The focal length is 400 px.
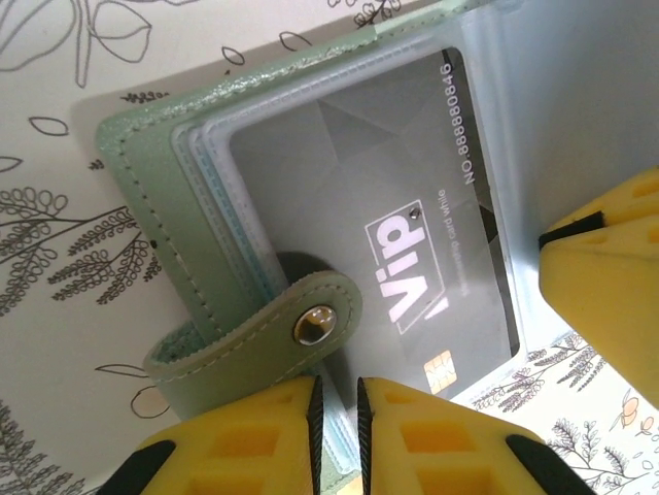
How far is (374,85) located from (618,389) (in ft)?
0.52

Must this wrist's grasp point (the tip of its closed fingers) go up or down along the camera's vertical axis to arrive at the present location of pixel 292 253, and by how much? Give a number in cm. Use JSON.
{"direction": "up", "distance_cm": 3.3}

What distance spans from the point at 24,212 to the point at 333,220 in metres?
0.06

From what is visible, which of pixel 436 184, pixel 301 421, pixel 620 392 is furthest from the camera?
pixel 620 392

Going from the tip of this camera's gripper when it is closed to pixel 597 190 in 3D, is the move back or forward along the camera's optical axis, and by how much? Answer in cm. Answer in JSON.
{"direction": "forward", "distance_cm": 2.3}

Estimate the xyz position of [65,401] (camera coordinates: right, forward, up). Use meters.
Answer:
(-0.054, 0.080, -0.031)

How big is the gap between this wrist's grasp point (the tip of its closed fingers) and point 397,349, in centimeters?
1.8

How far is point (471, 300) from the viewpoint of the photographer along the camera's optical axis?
0.10 m

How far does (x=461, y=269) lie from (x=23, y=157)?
9.3 cm

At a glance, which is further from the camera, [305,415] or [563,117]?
[563,117]

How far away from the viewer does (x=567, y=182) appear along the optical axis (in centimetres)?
11.2

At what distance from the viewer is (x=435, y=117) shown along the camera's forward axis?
0.288ft

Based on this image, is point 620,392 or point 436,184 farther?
point 620,392

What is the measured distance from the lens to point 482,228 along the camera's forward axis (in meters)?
0.10

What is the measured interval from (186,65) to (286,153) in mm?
24

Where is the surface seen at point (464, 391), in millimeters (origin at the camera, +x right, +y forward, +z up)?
(38, 114, -41)

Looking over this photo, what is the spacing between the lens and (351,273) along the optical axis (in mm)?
88

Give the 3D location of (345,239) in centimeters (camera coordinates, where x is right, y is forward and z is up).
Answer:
(0.3, 8.6, 0.2)

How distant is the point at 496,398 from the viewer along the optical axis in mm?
131

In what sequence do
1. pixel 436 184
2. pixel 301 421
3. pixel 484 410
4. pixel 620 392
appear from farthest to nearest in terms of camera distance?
pixel 620 392, pixel 484 410, pixel 436 184, pixel 301 421

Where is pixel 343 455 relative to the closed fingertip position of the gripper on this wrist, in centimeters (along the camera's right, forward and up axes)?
(0.1, 1.0, -2.0)

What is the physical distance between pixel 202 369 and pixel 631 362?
8.4 cm

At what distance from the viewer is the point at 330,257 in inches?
3.36

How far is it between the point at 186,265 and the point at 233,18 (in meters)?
0.05

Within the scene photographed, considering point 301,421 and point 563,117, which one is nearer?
point 301,421

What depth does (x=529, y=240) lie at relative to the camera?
0.361ft

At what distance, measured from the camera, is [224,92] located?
3.04 inches
